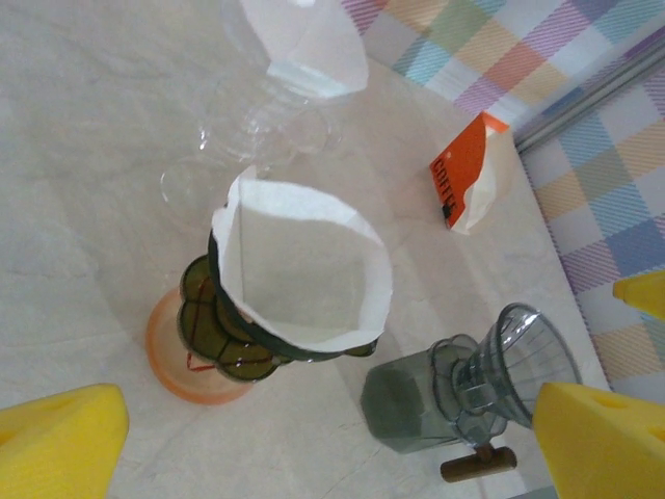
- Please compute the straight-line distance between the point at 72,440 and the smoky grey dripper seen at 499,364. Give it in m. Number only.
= 0.276
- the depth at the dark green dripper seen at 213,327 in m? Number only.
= 0.259
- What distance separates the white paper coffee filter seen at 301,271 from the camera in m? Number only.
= 0.260
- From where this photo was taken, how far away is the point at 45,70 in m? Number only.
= 0.369
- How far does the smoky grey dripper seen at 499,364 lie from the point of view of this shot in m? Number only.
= 0.288
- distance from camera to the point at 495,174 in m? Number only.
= 0.592
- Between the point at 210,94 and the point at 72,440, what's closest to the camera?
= point at 72,440
